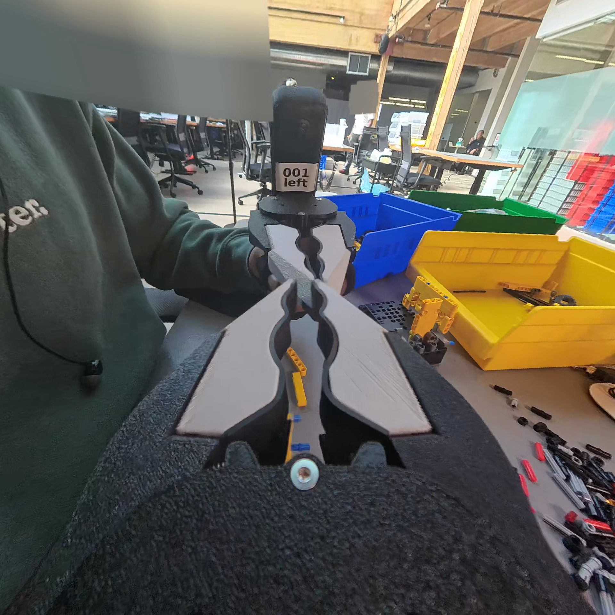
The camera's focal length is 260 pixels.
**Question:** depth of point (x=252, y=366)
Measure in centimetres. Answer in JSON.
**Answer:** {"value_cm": 8.1}

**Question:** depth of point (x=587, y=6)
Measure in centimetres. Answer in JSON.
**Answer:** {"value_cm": 331.6}

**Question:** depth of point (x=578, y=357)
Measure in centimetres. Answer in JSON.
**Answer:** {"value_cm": 30.8}

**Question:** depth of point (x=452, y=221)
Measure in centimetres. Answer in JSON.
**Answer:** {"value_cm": 50.1}

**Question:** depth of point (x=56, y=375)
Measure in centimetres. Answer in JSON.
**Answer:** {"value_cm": 18.1}

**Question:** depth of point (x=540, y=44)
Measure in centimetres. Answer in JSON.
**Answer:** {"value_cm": 413.7}

